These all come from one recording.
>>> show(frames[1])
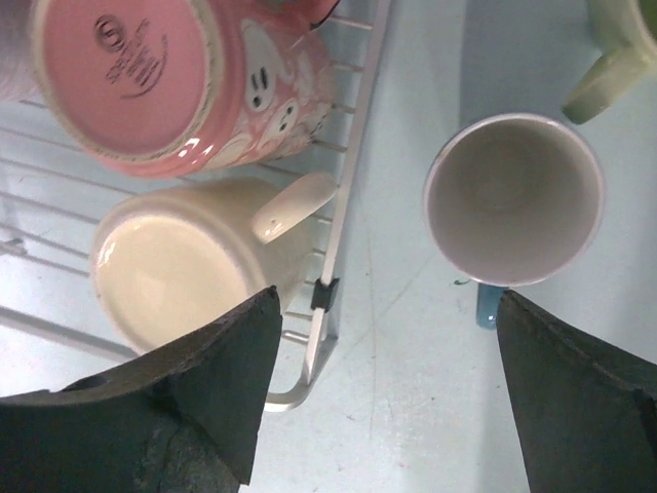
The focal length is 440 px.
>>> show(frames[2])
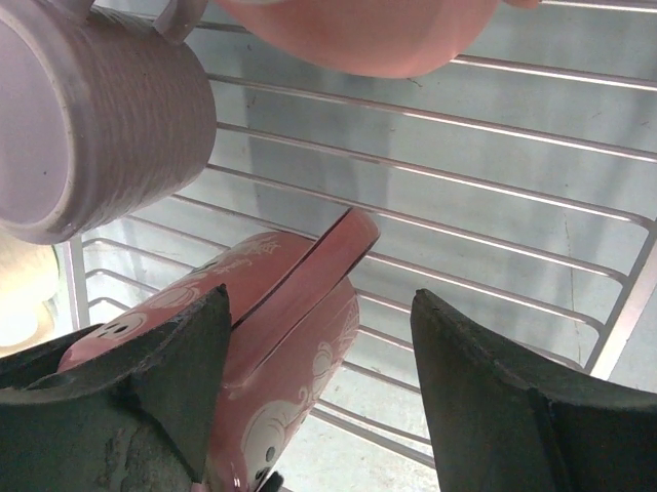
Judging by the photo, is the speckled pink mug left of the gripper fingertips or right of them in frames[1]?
left
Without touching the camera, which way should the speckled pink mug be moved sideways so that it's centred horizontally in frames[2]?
right
